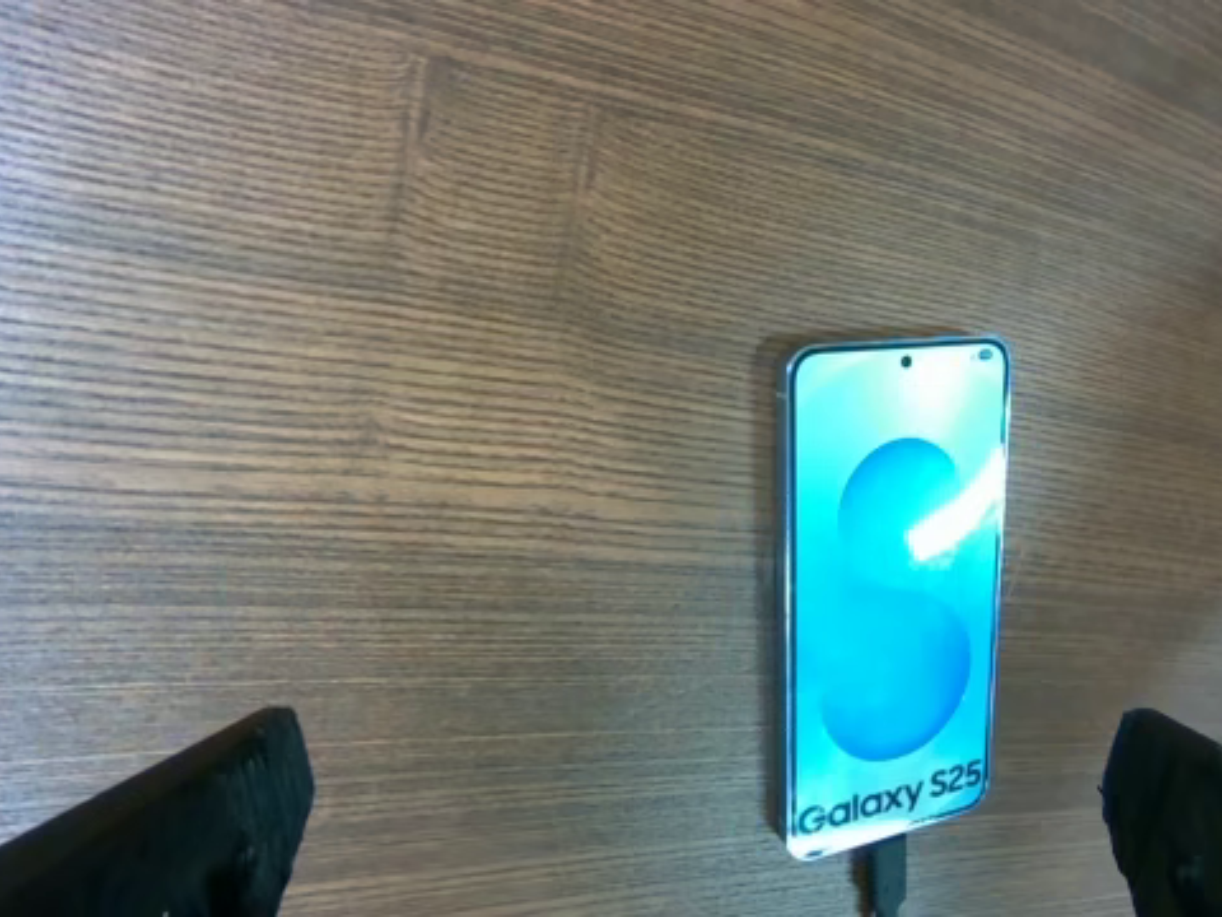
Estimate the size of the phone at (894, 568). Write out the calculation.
Real size ≈ 14.3 cm
Endpoints: (894, 342), (894, 834)
Size in the image = 834 − 342 = 492 px
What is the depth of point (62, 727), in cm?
16.1
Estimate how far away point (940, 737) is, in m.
0.244
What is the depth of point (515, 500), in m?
0.190
